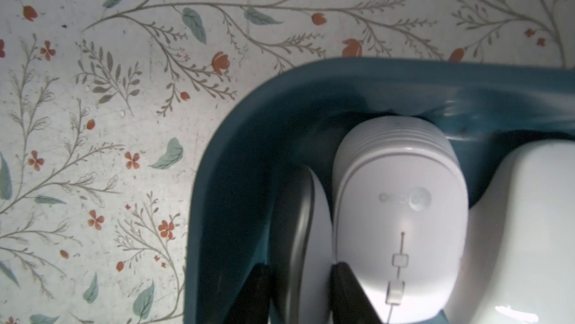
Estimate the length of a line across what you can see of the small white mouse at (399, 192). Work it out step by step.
Physical span ~ 9.2 cm
Edges: (398, 116), (402, 323)
Span in pixels = sqrt((402 - 398)**2 + (323 - 116)**2) = 207 px
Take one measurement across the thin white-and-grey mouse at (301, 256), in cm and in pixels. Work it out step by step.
Physical span ~ 2.4 cm
Edges: (269, 256), (332, 256)
Span in pixels = 332 - 269 = 63 px
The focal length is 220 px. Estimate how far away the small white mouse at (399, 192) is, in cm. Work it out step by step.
Depth = focal length * physical span / span in pixels = 220 * 9.2 / 207 = 9.8 cm
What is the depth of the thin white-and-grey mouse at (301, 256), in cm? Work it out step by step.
Depth = focal length * physical span / span in pixels = 220 * 2.4 / 63 = 8.4 cm
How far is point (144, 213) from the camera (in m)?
0.154
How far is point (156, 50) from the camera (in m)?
0.140
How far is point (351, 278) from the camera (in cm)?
8.1
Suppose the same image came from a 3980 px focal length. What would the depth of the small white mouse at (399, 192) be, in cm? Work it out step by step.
Depth = focal length * physical span / span in pixels = 3980 * 9.2 / 207 = 176.9 cm
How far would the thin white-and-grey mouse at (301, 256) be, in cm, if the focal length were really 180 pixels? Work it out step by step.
Depth = focal length * physical span / span in pixels = 180 * 2.4 / 63 = 6.9 cm
